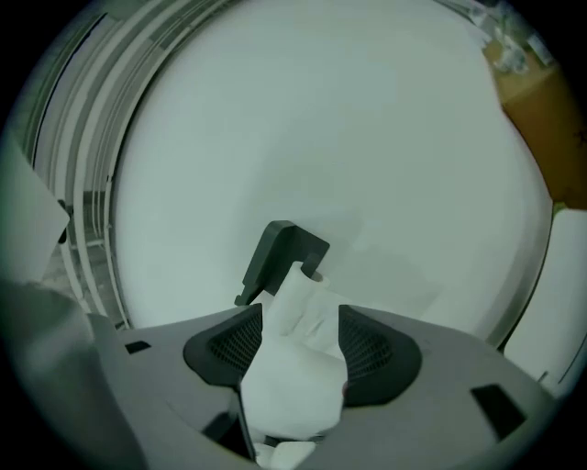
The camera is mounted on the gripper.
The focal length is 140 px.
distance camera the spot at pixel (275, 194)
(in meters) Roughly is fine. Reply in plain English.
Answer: Somewhere near 0.28 metres.
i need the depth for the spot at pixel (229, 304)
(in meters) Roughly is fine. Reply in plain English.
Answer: About 0.35 metres from the camera.
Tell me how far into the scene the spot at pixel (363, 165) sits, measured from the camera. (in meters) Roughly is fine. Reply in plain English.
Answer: Somewhere near 0.24 metres.
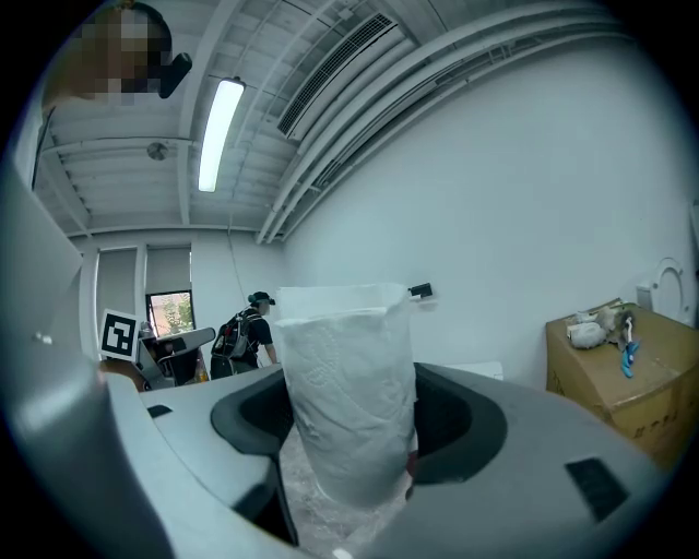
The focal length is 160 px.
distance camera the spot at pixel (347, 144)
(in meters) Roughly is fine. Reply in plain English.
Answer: Somewhere near 1.49 metres.
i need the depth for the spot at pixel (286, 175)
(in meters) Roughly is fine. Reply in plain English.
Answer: About 1.91 metres from the camera.
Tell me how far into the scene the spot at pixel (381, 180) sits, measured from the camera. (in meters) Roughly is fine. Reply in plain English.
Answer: Somewhere near 1.50 metres.
